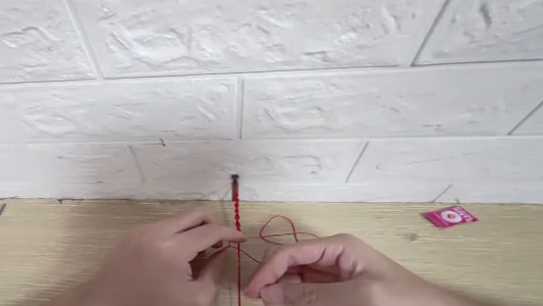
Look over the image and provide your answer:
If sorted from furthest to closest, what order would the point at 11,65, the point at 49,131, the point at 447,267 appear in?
1. the point at 447,267
2. the point at 49,131
3. the point at 11,65

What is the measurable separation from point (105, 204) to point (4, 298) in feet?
0.482

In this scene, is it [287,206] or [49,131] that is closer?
[49,131]

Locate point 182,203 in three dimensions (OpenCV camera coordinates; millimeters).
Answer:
(-97, 74, 343)

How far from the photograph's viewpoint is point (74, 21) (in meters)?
0.171

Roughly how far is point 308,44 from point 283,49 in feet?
0.047

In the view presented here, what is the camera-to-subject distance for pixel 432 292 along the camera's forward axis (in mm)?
224

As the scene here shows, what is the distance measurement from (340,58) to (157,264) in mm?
214

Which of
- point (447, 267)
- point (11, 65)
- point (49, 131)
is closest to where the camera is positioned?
point (11, 65)

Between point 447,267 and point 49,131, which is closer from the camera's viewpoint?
point 49,131

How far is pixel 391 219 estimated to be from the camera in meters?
0.356

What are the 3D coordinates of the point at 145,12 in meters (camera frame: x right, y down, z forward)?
(-0.070, -0.105, 0.175)

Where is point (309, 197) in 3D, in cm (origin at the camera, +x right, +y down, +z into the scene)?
(3.7, 6.2, 35.6)

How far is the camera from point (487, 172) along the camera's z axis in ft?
1.135

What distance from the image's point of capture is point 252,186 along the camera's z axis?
333 mm

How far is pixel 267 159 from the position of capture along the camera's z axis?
0.979 ft

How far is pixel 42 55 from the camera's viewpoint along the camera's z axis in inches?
7.18

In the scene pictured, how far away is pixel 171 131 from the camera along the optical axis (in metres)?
0.255

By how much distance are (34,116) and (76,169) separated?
8.8 centimetres

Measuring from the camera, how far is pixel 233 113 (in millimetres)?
249

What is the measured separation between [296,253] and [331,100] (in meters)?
0.146

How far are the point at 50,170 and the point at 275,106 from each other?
0.237 metres
